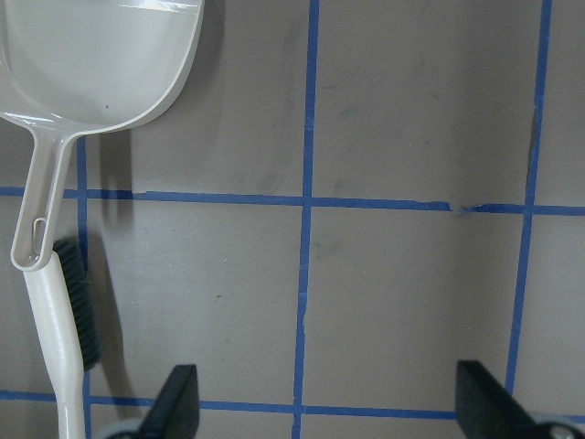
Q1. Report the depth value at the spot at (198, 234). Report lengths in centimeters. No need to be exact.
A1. approx. 46 centimetres

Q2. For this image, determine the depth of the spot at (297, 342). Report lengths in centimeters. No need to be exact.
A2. approx. 47 centimetres

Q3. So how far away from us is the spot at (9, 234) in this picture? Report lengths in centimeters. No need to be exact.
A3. approx. 46 centimetres

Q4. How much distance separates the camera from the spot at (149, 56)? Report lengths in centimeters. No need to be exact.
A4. approx. 44 centimetres

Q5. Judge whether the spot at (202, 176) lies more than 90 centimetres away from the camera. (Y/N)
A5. N

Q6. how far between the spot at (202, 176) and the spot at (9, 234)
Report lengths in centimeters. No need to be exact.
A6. approx. 23 centimetres

